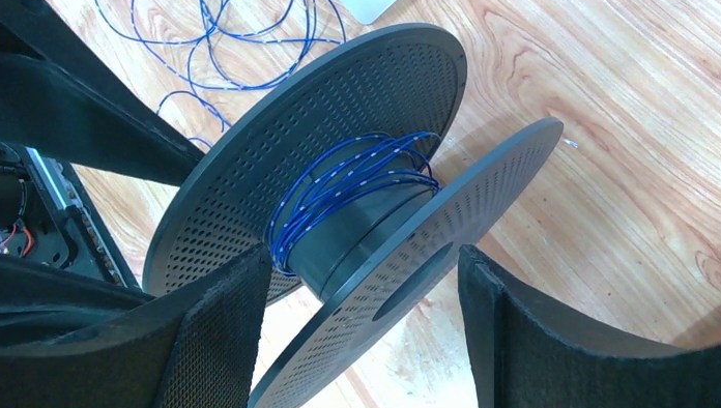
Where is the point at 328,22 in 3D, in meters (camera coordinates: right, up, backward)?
(-0.025, 0.148, -0.360)

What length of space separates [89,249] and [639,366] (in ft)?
1.648

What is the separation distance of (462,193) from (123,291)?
0.103 metres

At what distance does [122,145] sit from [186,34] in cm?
30.5

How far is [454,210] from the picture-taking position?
14.4 cm

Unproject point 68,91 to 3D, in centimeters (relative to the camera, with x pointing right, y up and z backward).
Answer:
(-8.6, 3.3, -13.4)

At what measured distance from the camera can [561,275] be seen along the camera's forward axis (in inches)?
11.15

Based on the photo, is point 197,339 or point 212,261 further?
point 212,261

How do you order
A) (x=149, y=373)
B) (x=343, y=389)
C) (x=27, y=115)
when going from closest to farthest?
(x=149, y=373), (x=27, y=115), (x=343, y=389)

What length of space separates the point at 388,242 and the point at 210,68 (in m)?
0.340

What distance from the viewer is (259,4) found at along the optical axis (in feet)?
1.270

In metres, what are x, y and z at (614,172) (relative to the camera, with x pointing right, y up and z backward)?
(0.162, 0.020, -0.274)

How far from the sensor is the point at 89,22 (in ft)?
1.535

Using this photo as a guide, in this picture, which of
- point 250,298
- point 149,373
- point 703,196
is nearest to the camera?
point 149,373

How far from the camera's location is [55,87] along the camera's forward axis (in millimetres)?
133

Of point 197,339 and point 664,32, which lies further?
point 664,32

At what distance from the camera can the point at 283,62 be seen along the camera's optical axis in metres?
0.374

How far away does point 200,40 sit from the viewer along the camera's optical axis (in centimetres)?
41.0

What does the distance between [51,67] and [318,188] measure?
0.099 m

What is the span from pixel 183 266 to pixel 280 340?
0.654 ft

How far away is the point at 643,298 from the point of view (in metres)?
0.264

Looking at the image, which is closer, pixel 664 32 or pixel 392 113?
pixel 392 113

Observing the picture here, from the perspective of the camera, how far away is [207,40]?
0.405m
